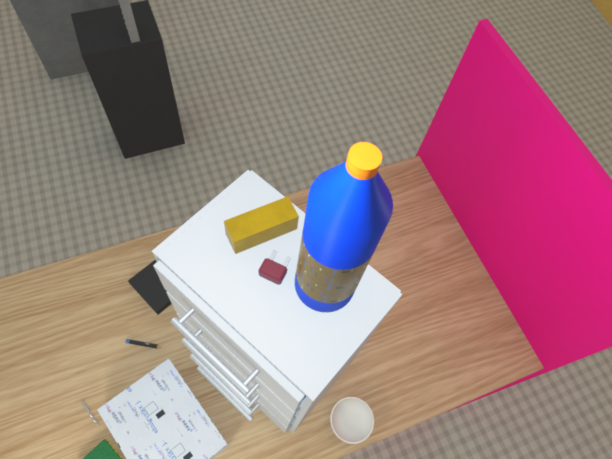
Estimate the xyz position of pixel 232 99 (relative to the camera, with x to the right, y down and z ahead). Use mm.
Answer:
(-361, -644, 2429)

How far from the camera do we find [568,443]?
1809mm

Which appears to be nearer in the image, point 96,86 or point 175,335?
point 175,335

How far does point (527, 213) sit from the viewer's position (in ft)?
3.41

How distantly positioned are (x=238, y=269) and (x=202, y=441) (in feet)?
1.47

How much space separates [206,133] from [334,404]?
5.228 feet

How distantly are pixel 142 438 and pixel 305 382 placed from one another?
1.604 feet

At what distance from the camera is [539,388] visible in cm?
189.4

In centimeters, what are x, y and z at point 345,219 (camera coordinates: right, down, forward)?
(3.8, -0.9, 47.3)

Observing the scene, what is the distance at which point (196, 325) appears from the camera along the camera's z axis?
83.7 cm

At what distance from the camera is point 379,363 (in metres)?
1.12

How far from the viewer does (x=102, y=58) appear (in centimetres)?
172.0

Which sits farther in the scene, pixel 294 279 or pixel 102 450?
pixel 102 450

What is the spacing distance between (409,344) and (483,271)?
28.1 cm

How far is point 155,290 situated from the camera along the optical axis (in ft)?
3.71

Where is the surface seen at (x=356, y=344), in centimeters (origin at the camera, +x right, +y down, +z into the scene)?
(6.8, 15.7, 67.3)

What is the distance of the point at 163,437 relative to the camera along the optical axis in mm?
959

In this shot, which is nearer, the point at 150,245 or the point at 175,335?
the point at 175,335

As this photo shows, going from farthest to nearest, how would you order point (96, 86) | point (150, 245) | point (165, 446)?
1. point (96, 86)
2. point (150, 245)
3. point (165, 446)

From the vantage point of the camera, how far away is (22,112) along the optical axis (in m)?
2.29

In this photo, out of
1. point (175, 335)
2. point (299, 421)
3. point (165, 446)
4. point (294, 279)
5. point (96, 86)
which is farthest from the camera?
point (96, 86)

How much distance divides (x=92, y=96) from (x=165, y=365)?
1.79 m

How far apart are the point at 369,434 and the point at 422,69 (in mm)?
2109
